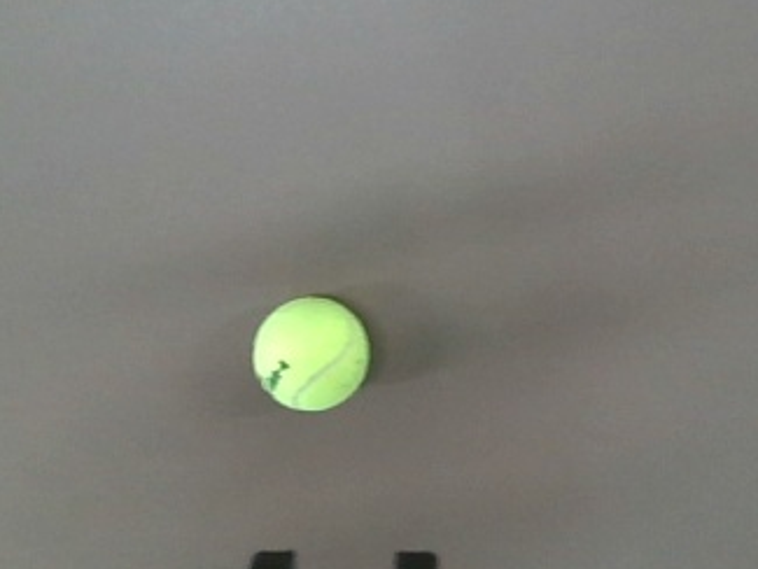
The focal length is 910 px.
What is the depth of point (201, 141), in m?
0.532
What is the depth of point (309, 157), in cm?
53.5
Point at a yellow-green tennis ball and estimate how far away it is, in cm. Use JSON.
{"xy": [311, 350], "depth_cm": 50.7}
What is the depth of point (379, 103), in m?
0.527
